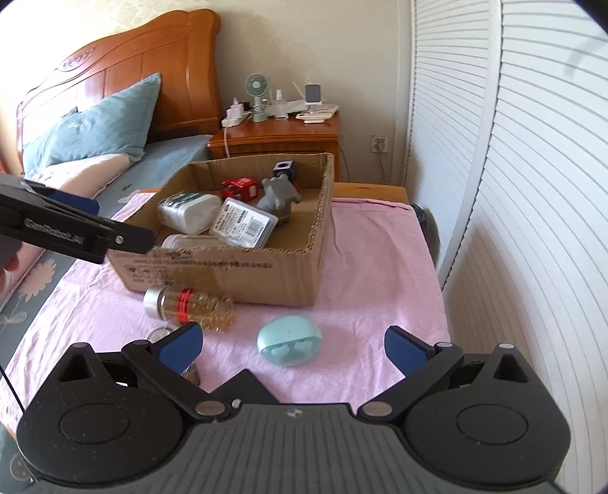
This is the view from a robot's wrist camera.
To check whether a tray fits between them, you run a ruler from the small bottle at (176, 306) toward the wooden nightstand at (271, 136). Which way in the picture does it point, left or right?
right

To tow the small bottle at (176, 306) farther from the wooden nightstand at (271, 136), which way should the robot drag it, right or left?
left

